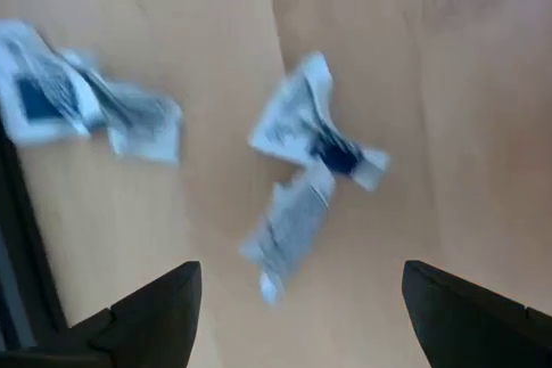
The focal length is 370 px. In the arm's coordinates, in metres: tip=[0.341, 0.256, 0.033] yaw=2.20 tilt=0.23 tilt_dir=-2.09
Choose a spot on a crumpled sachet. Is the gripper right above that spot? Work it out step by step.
Crumpled sachet: pixel (314, 141)
Spot straight below the gripper: (300, 247)
Gap right in the picture ≈ 0.004 m
Gap up in the picture ≈ 0.040 m
Picture right, in the arm's axes = (cos(yaw), sin(yaw)) = (cos(2.20), sin(2.20)) = (-0.589, 0.808)
Picture up, in the arm's axes = (-sin(yaw), cos(yaw)) = (-0.808, -0.589)
Move = gap right * picture right + gap up * picture up = 0.004 * (-0.589, 0.808) + 0.040 * (-0.808, -0.589) = (-0.035, -0.020) m
Target = tip + move = (0.341, 0.256) + (-0.035, -0.020) = (0.306, 0.236) m
Distance to move = sqrt((-0.035)^2 + (-0.020)^2) = 0.040 m
Lined up (within 0.02 m)? 0.040 >= 0.02, so no
